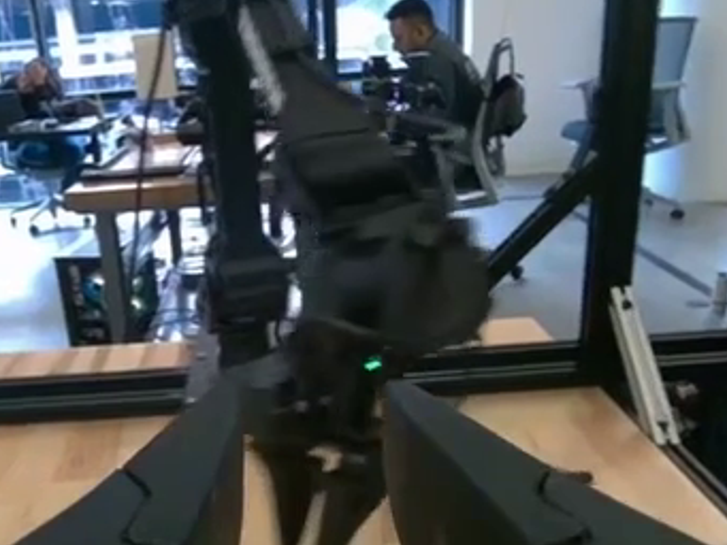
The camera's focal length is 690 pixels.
| lens-to-spot at (26, 90) distance | 3.47 meters |
| depth reading for the spot at (286, 499) | 0.40 meters |
| depth to the spot at (719, 392) | 0.77 meters |
| est. distance the spot at (679, 203) to the spot at (26, 90) | 3.57 meters |
